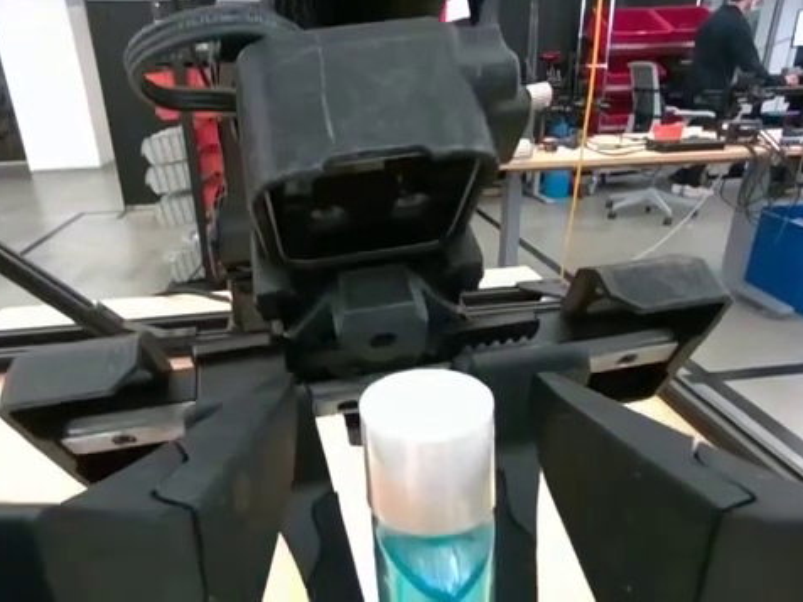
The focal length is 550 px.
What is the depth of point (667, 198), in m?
3.995
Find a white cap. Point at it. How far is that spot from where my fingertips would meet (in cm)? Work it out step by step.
Where the fingertips would meet: at (413, 393), depth ~ 10.9 cm
White cap: at (422, 407), depth ~ 9.1 cm
Ahead = object depth - fingertip depth = 9.1 - 10.9 = -1.8 cm
Right of the fingertips ~ 0.0 cm
Down from the fingertips ~ -0.1 cm
Distance = sqrt(ahead**2 + right**2 + down**2) = sqrt((-1.8)**2 + 0.0**2 + (-0.1)**2) = 1.8 cm
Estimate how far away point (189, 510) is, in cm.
5.7
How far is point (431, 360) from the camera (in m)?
0.148
